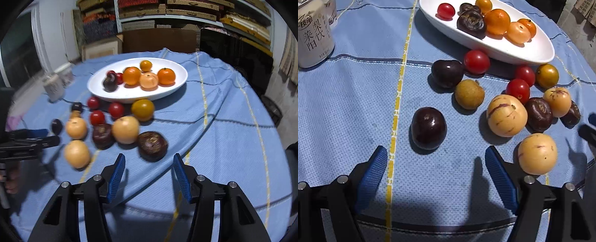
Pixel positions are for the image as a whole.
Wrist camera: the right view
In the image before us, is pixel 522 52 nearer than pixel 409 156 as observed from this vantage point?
No

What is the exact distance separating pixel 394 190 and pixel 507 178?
83mm

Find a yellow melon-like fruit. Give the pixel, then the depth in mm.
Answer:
[538, 154], 116 mm

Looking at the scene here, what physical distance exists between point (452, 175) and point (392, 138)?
2.34 inches

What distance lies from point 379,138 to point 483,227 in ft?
0.387

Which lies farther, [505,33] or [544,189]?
[505,33]

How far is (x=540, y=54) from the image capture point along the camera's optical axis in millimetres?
222

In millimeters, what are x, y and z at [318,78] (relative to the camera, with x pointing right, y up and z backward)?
(-152, 47, -134)

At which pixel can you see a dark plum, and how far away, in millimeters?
[429,128], 110 millimeters

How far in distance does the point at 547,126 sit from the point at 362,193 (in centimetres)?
18.1

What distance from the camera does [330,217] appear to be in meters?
0.082

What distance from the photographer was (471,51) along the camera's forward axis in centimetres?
16.2

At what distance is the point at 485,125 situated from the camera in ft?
0.497

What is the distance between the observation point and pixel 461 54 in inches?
7.48

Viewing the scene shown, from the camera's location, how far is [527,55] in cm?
22.0

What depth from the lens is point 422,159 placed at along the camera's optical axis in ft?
0.410

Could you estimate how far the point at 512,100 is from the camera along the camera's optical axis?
0.435 feet

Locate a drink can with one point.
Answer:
(307, 33)

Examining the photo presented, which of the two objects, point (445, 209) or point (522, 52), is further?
point (522, 52)

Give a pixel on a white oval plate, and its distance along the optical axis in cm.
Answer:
(534, 53), 22.9 cm

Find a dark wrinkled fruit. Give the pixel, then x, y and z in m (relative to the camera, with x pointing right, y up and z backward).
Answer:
(471, 23), at (0.037, 0.132, -0.181)

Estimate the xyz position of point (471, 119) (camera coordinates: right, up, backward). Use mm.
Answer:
(23, 2, -151)
